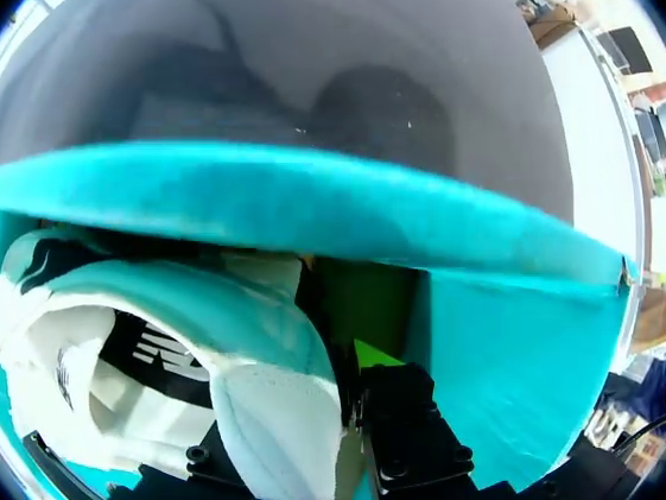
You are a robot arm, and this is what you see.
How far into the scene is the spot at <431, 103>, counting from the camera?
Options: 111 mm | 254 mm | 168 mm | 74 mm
168 mm
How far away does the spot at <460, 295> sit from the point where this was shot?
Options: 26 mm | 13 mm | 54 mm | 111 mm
111 mm
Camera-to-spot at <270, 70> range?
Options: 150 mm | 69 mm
150 mm
